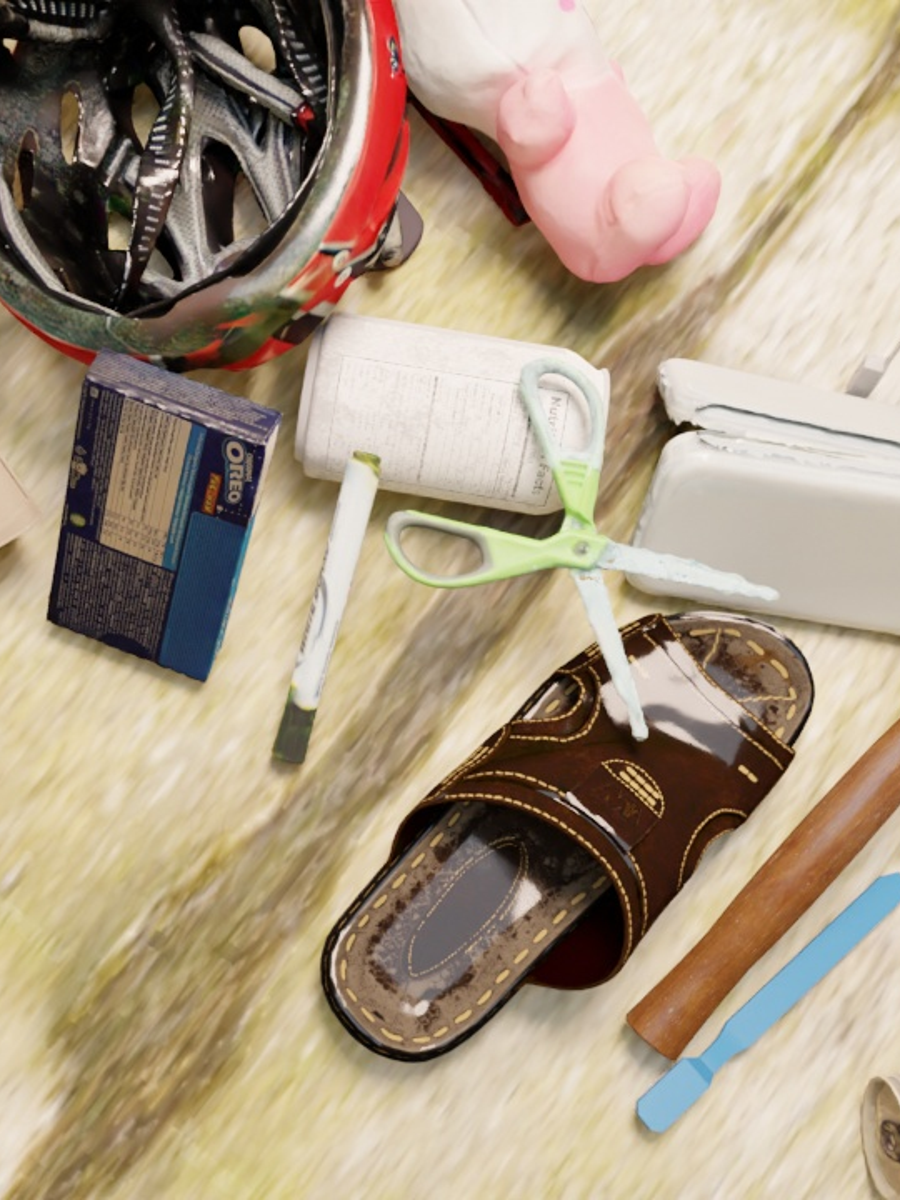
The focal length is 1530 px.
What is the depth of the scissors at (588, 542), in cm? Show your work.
Edge pixels: (523, 366), (774, 600)
Real size across the view ≈ 14.8 cm
Apparent size = √((774 − 523)² + (600 − 366)²) = 343 px
Distance from the camera = focal length × real size ÷ apparent size = 1530 × 14.8 ÷ 343 = 66.0 cm
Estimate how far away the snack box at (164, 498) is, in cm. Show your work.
Edge pixels: (190, 379), (118, 649)
Real size across the view ≈ 12.2 cm
Apparent size = √((190 − 118)² + (649 − 379)²) = 279 px
Distance from the camera = focal length × real size ÷ apparent size = 1530 × 12.2 ÷ 279 = 66.9 cm
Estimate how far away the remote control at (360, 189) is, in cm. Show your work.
Edge pixels: (388, 51), (386, 271)
Real size across the view ≈ 11.2 cm
Apparent size = √((388 − 386)² + (271 − 51)²) = 220 px
Distance from the camera = focal length × real size ÷ apparent size = 1530 × 11.2 ÷ 220 = 77.9 cm
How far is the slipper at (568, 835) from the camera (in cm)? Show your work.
Edge pixels: (773, 626), (360, 1043)
Real size across the view ≈ 25.8 cm
Apparent size = √((773 − 360)² + (1043 − 626)²) = 587 px
Distance from the camera = focal length × real size ÷ apparent size = 1530 × 25.8 ÷ 587 = 67.2 cm
